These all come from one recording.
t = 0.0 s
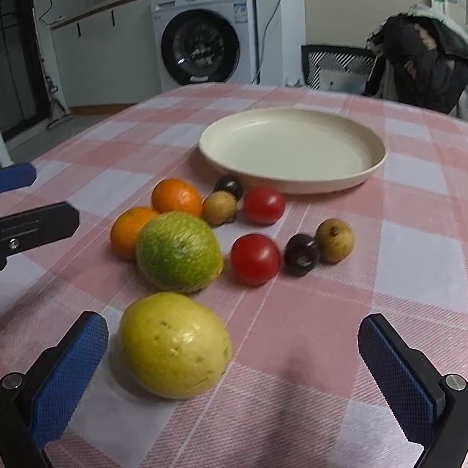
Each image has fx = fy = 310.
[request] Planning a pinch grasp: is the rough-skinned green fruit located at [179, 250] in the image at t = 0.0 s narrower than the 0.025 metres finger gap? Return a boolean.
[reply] False
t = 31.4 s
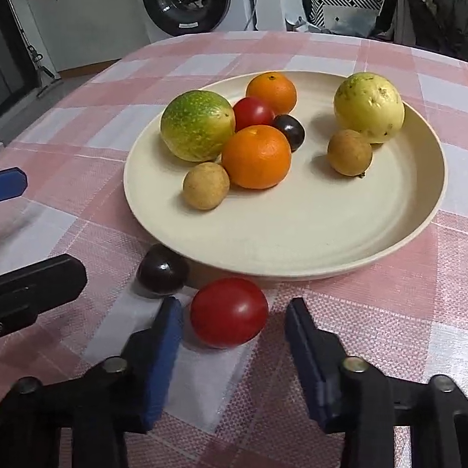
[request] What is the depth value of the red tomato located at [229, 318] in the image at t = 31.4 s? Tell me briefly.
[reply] Somewhere near 0.115 metres.
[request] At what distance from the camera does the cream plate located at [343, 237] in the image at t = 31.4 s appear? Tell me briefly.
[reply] Somewhere near 0.152 metres.
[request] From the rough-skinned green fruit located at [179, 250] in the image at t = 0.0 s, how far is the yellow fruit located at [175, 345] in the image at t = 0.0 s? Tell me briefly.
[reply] Somewhere around 0.059 metres.
